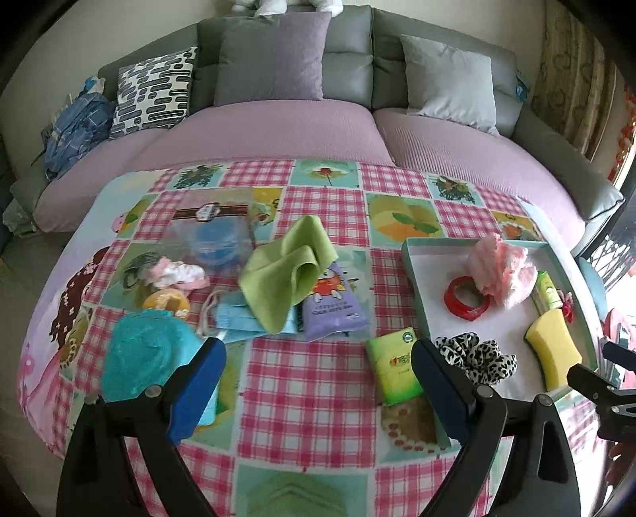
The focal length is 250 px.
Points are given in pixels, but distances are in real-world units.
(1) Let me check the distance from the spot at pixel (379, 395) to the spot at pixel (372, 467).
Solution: It comes to 7.1 centimeters.
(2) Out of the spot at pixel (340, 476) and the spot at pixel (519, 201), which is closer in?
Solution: The spot at pixel (340, 476) is closest.
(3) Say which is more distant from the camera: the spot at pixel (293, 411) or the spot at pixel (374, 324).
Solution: That's the spot at pixel (374, 324).
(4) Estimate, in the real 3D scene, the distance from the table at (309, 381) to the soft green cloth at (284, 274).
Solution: Approximately 10.3 centimeters.
